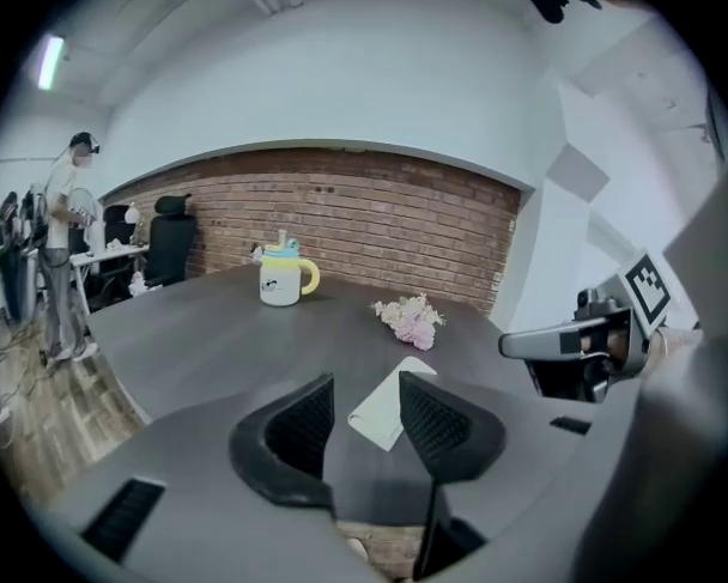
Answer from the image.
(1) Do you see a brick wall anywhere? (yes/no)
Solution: Yes
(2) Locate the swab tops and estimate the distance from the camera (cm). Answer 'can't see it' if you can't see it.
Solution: can't see it
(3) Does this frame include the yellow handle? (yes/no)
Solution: Yes
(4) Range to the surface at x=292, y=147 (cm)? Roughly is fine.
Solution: The camera is 80 centimetres from the surface at x=292, y=147.
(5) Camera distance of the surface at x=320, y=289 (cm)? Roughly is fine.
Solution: It's 70 centimetres away.
